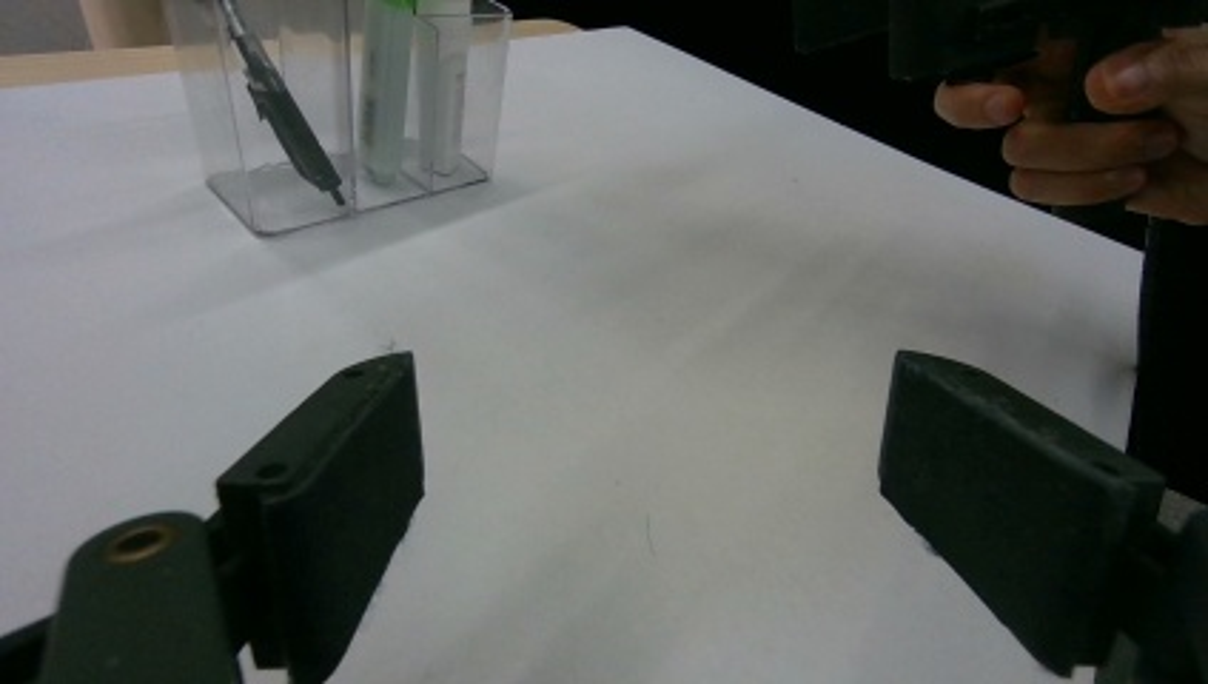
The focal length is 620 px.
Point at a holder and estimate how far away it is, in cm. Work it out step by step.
Position in the image: (346, 89)
Edges: (192, 118), (497, 118)
Span in the image = 497 - 192 = 305 px
Physical span ≈ 13.0 cm
Depth = focal length × physical span / span in the image = 620 × 13.0 / 305 = 26.4 cm
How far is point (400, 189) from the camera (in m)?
0.29
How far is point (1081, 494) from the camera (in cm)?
6.5
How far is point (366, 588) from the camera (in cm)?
7.9
